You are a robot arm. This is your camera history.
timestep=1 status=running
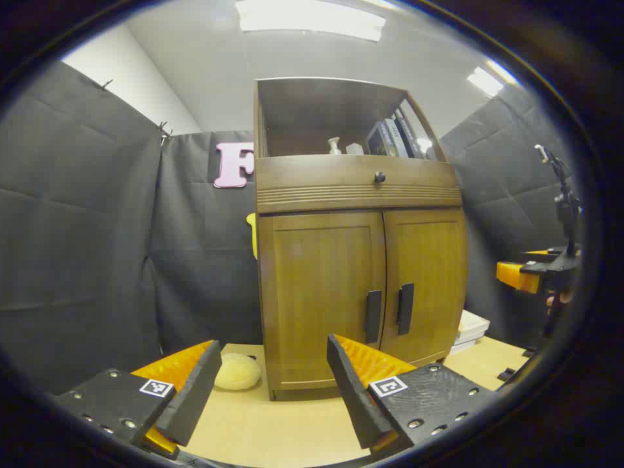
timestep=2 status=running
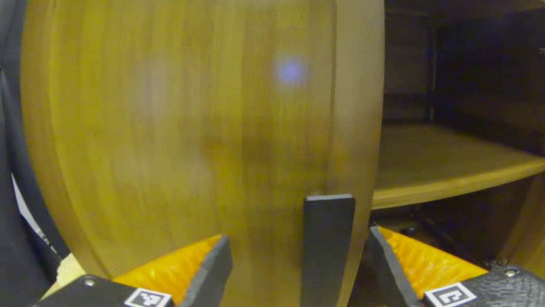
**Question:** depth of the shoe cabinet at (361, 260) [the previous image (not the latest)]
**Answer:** 0.464 m

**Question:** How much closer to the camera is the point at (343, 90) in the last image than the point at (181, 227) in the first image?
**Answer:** 0.836 m

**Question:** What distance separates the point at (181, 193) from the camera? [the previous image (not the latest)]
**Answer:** 1.044 m

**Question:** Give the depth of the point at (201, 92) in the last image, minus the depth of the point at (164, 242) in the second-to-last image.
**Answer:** -0.796 m

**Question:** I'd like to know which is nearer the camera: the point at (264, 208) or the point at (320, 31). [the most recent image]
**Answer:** the point at (320, 31)

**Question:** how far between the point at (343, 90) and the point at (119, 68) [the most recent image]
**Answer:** 0.154 m

